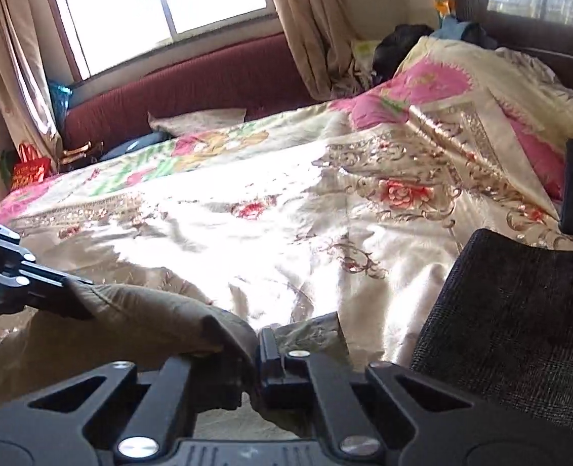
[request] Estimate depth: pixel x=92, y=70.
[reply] Around 218.1 centimetres.
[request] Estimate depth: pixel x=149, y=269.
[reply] Around 54.4 centimetres.
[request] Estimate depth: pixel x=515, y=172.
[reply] Around 46.8 centimetres.
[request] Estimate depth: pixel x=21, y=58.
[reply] Around 185.3 centimetres.
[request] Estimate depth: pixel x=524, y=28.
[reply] Around 76.2 centimetres.
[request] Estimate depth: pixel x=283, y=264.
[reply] Around 49.9 centimetres.
